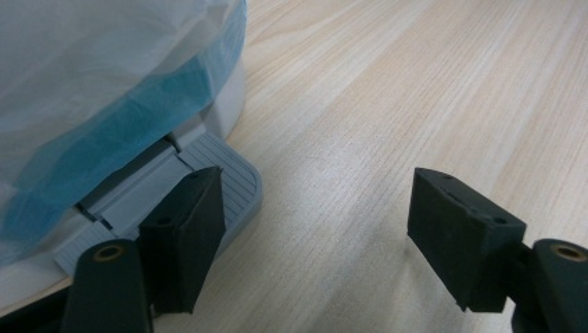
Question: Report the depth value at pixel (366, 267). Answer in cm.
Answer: Approximately 10.8 cm.

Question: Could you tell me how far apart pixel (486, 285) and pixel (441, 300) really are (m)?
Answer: They're about 0.045 m apart.

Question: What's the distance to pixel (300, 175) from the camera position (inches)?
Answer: I'd estimate 5.2 in.

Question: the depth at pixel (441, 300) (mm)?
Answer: 101 mm.

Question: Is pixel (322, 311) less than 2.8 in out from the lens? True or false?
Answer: False.

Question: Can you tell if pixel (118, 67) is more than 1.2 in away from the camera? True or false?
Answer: True.

